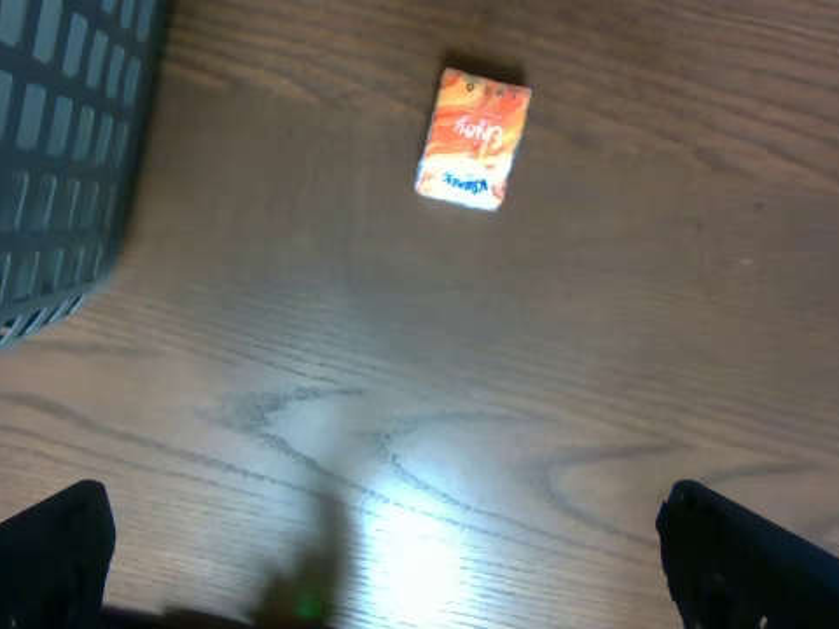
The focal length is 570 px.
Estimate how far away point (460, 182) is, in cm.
34.2
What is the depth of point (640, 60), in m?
0.35
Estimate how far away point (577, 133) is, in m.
0.36
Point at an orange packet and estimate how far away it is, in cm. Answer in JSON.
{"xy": [478, 119], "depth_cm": 33.4}
